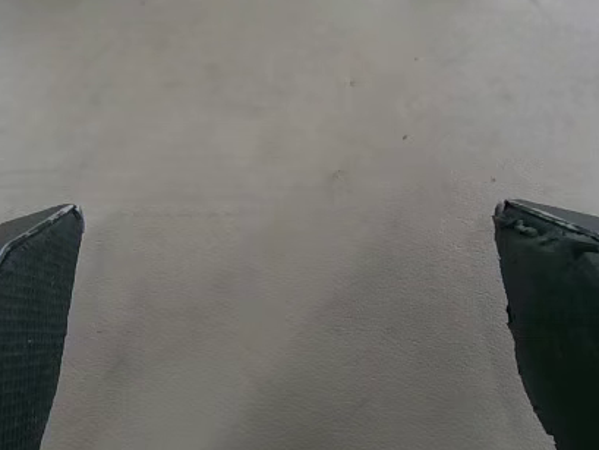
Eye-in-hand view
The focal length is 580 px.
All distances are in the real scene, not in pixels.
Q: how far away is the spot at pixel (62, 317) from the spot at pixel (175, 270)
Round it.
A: Roughly 0.03 m
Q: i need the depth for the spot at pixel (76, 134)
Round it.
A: Roughly 0.13 m
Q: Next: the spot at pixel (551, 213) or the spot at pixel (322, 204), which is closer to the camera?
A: The spot at pixel (551, 213)
